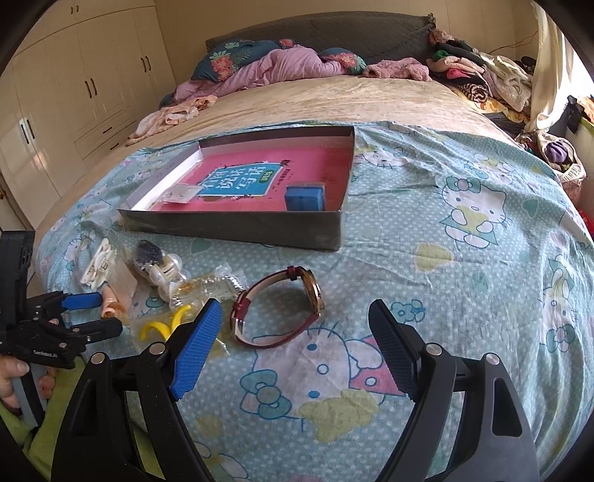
Kindly provide the distance between pixel (325, 306) and pixel (154, 242). (in mm)
Answer: 221
Report the depth value at pixel (472, 259). (in mm)
Answer: 155
Pixel (154, 242) is it farther from camera than pixel (114, 147)? True or false?
Answer: false
need distance pixel (378, 418) to pixel (472, 259)
(in mm)
Answer: 150
Which is closest to the camera between pixel (325, 306) and pixel (360, 185)?
Answer: pixel (325, 306)
Tell me the distance from the camera to pixel (378, 418). (in mm)
Answer: 101
Is pixel (313, 194) nearer than 400 millimeters to the camera or not? True or false?
Answer: true
If you measured straight from pixel (360, 185) to pixel (313, 194) with a ruler, what would you get? (in mm)
Answer: 105
